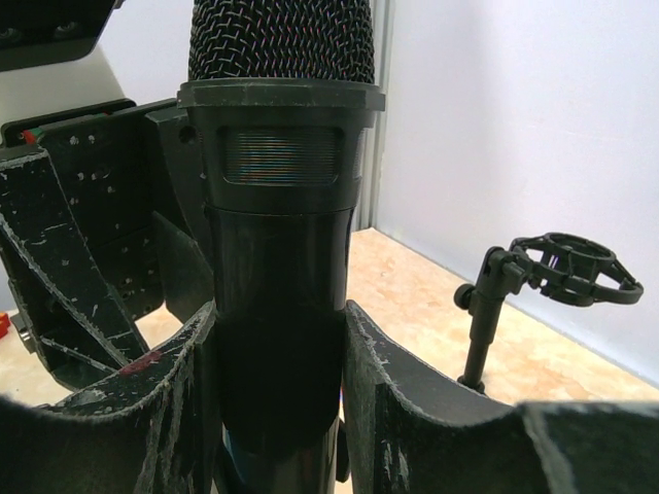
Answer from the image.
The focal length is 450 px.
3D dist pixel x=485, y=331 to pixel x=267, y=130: 0.312 meters
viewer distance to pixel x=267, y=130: 0.090 meters
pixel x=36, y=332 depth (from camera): 0.163 meters
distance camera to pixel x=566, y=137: 0.563 meters
